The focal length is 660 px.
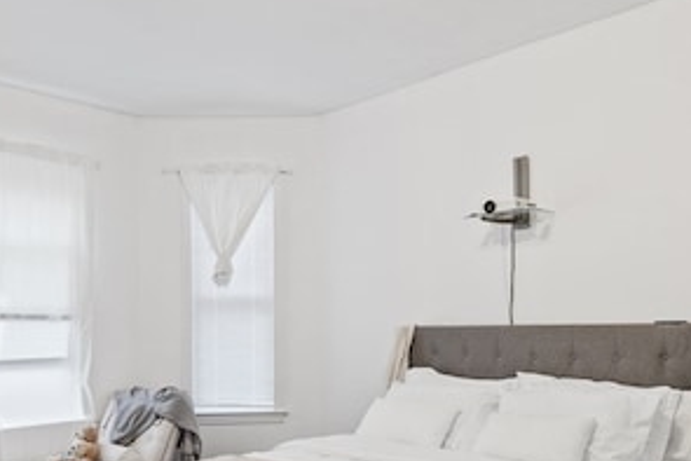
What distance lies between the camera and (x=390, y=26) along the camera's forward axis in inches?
141

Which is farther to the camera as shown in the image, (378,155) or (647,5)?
(378,155)

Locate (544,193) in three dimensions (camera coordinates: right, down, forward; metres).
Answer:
(1.07, -0.18, 3.70)

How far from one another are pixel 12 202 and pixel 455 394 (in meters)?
2.93

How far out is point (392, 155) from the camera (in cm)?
449

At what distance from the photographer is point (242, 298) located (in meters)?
4.72

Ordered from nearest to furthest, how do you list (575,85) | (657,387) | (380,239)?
1. (657,387)
2. (575,85)
3. (380,239)

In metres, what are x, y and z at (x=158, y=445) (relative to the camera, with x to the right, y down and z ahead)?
(-1.11, 1.28, 3.69)

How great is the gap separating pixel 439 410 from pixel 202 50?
2327mm

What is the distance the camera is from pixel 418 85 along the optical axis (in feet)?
14.4

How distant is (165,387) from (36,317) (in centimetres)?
97

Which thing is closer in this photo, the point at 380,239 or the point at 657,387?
the point at 657,387

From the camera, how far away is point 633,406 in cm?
278

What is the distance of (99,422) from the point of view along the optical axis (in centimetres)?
423

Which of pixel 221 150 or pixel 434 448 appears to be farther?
pixel 221 150

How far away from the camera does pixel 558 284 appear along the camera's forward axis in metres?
3.57

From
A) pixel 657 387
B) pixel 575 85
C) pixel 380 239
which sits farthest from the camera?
pixel 380 239

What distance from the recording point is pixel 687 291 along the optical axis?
3.16 metres

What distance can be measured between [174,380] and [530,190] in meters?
2.72

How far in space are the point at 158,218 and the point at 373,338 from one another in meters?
1.79

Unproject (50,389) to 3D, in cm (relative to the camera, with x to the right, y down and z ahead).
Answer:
(-193, 104, 409)

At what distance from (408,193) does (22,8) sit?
2407 mm

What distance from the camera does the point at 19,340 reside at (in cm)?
398
